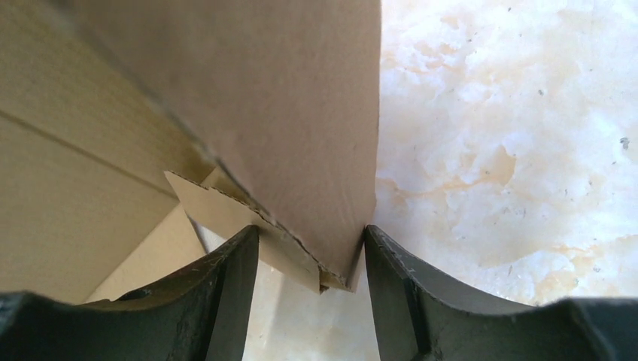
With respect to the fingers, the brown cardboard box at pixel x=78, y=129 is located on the left.
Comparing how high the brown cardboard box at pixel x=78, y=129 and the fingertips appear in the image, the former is higher.
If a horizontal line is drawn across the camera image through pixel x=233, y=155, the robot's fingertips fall below it.
